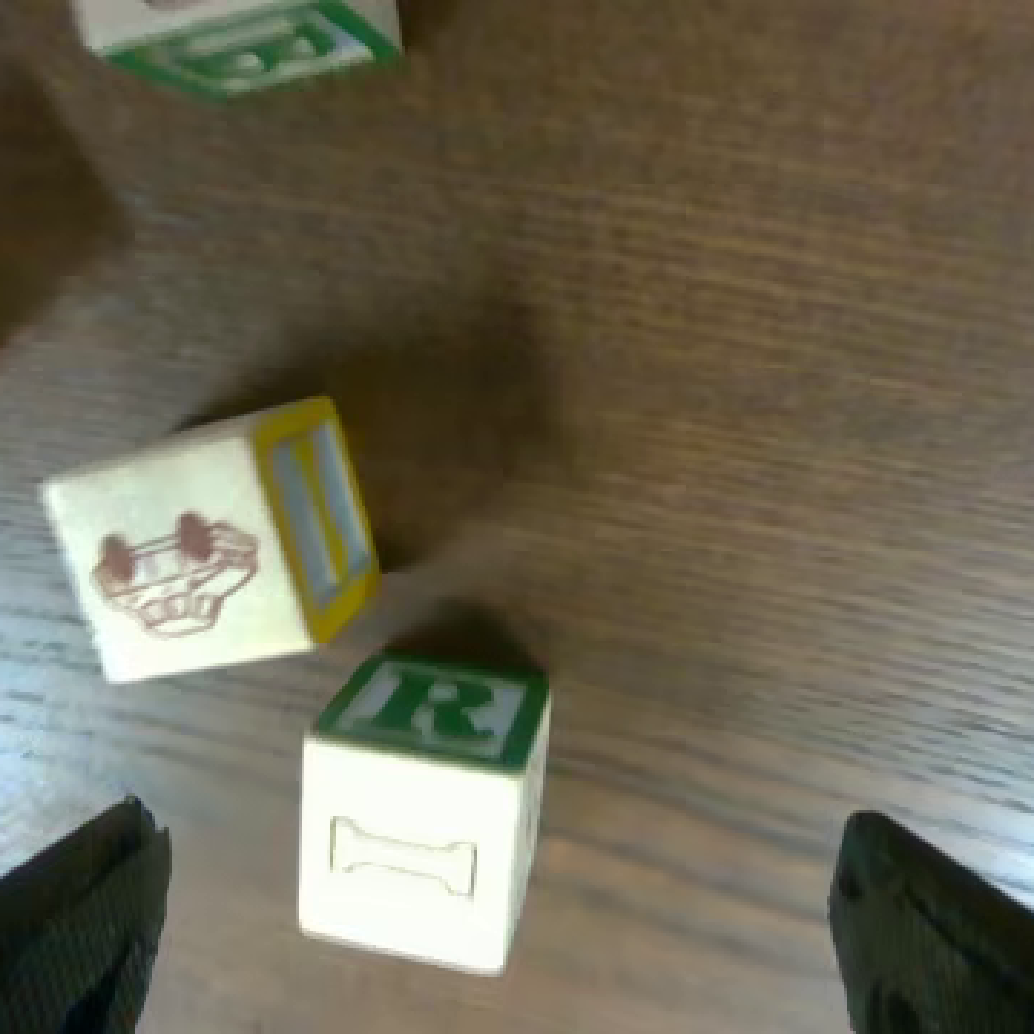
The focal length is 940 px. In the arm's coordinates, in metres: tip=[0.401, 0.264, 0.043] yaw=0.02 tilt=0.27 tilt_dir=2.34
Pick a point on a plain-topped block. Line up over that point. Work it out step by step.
Plain-topped block: at (211, 527)
Spot straight below the gripper: (537, 726)
Offset right in the picture: about -0.040 m
Offset up in the picture: about 0.028 m
Picture right, in the arm's axes = (cos(yaw), sin(yaw)) = (cos(0.02), sin(0.02)) = (1.000, 0.020)
Picture up, in the arm's axes = (-sin(yaw), cos(yaw)) = (-0.020, 1.000)
Move = offset right * picture right + offset up * picture up = -0.040 * (1.000, 0.020) + 0.028 * (-0.020, 1.000) = (-0.041, 0.027) m
Goal = tip + move = (0.401, 0.264) + (-0.041, 0.027) = (0.360, 0.291) m
Length of the move = sqrt((-0.041)^2 + 0.027^2) = 0.049 m
Lined up to begin with (within 0.02 m)? 0.049 >= 0.02, so no
